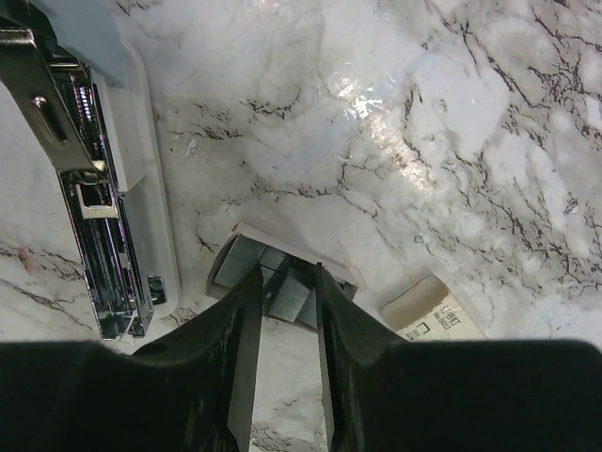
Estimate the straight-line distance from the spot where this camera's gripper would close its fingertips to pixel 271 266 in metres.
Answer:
0.009

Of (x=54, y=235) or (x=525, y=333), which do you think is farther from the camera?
(x=525, y=333)

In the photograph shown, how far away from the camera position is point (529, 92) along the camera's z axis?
5.44 inches

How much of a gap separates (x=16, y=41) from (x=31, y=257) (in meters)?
0.10

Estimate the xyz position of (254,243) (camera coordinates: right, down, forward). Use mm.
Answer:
(-20, 6, 150)

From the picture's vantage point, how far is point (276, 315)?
0.16 m

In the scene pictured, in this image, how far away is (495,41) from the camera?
0.13 m

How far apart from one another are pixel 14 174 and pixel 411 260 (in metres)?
0.16

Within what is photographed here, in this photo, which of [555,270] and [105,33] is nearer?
[105,33]

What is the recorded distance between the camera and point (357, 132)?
0.14m

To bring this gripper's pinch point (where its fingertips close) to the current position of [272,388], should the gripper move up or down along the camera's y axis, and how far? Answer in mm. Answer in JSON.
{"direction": "down", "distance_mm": 63}

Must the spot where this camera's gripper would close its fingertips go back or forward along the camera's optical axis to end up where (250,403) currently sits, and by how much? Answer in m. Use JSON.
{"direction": "back", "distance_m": 0.036}

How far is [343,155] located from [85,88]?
86 millimetres

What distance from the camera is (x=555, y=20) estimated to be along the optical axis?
5.05 inches

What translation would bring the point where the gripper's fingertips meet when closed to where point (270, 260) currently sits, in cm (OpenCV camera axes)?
(-0.8, -0.6, 0.3)

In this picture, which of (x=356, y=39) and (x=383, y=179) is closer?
(x=356, y=39)

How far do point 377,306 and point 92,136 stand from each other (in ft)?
0.44

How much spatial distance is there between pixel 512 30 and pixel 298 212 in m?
0.10

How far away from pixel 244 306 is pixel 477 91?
11.4cm

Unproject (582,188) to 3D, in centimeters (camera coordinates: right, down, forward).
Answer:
(12.1, -1.7, 15.9)

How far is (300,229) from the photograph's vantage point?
153 millimetres

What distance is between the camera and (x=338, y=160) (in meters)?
0.14

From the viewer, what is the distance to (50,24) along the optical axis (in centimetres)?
7.4

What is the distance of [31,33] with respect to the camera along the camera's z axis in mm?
74

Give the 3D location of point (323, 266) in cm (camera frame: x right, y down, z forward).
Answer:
(0.8, 1.5, 14.4)

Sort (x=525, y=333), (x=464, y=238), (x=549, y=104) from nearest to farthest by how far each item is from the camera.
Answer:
(x=549, y=104) < (x=464, y=238) < (x=525, y=333)

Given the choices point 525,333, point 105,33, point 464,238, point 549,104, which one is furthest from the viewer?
point 525,333
